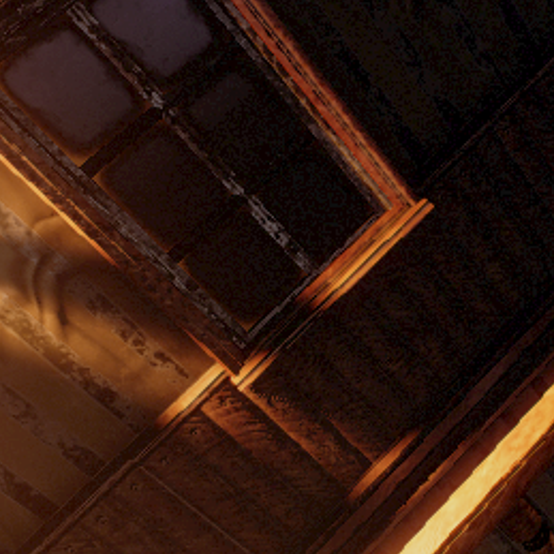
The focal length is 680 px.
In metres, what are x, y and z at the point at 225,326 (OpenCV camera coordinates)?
(-0.17, 0.19, 2.79)

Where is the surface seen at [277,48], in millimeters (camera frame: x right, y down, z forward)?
(23, -846, 2581)

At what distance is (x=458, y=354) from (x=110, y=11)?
2.02 m

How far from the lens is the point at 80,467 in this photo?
2780 millimetres

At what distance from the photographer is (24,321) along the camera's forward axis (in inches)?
104

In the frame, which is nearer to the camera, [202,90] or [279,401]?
[279,401]

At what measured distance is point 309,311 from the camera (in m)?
2.75

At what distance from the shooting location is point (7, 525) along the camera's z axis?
276 centimetres

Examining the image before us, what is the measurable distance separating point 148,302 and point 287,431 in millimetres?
772

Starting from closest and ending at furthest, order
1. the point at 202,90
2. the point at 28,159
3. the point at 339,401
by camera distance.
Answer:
the point at 28,159
the point at 339,401
the point at 202,90

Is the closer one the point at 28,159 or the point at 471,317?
the point at 28,159

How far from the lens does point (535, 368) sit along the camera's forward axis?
3.07 metres

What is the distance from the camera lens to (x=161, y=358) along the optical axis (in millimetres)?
2771

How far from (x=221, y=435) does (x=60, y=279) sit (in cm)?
85

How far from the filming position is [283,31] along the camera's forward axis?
2563mm

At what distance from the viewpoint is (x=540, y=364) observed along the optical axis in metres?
3.07

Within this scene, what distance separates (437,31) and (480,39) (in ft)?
0.68

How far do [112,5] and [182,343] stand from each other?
4.44 feet

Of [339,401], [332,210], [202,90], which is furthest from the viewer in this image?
[332,210]

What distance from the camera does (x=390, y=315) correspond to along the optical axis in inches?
114

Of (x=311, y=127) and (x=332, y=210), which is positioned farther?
(x=332, y=210)

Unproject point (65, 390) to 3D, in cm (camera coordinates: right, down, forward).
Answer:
(-74, 42, 272)

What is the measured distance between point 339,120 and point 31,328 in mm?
1350
